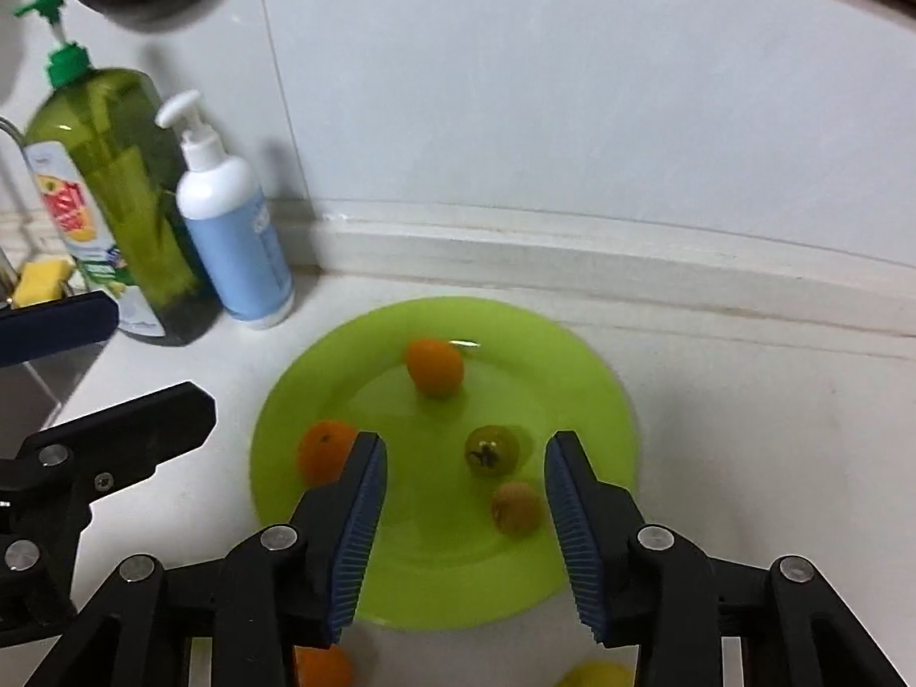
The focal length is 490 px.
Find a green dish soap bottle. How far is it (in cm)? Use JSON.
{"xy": [127, 194], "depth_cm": 26.6}
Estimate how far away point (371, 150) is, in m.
0.339
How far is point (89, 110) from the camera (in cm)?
22.8
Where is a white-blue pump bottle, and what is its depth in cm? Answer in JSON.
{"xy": [231, 242], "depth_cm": 30.2}
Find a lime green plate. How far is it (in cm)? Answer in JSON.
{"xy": [587, 386], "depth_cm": 28.8}
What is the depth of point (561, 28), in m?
0.252
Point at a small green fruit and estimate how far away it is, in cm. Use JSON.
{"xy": [491, 450], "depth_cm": 24.8}
